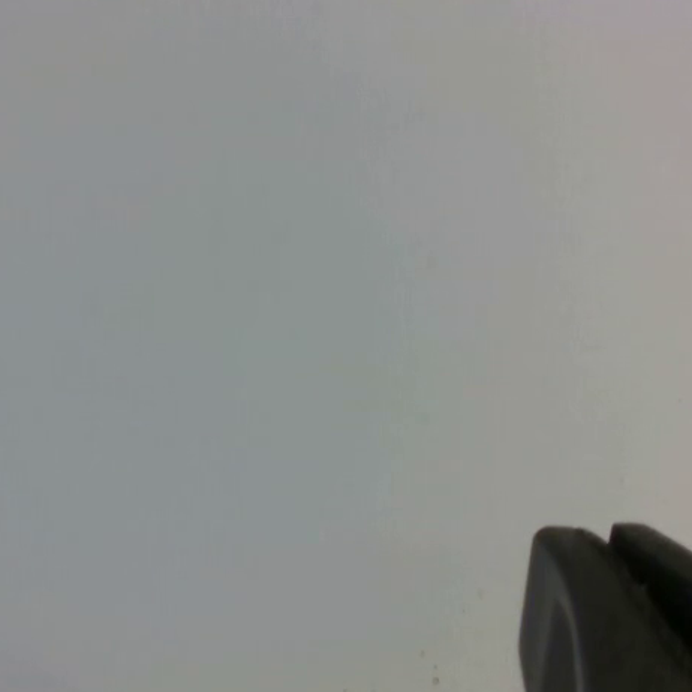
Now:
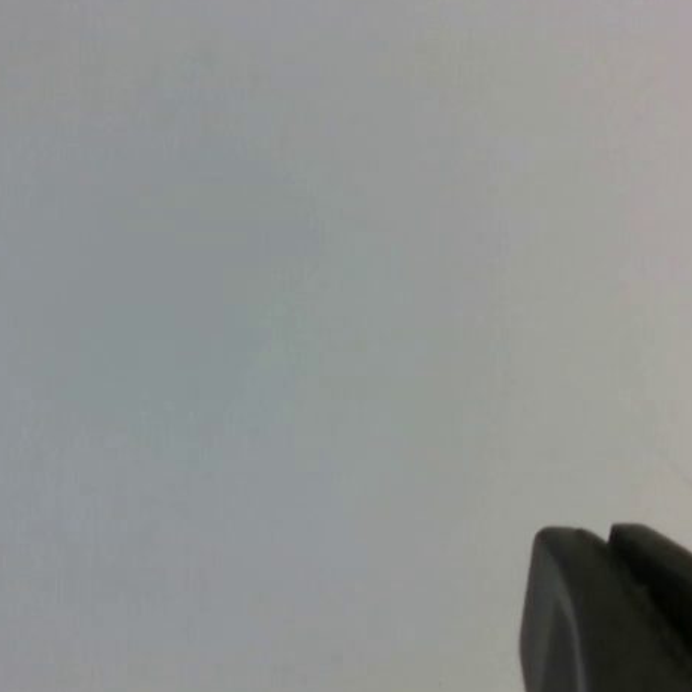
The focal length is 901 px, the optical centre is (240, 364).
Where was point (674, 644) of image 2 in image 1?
on the gripper
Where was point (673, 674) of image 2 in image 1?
on the gripper
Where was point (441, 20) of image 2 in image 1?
out of view
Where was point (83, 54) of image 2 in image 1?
out of view
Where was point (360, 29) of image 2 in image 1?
out of view
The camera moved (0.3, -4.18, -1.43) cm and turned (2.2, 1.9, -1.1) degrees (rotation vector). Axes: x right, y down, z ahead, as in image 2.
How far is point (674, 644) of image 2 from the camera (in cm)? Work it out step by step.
Same point in image 1: it moves with the camera, so can't triangulate
Depth by eye ≈ 8.3 cm
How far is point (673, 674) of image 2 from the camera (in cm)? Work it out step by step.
Same point in image 1: it moves with the camera, so can't triangulate
Depth by eye ≈ 7.7 cm
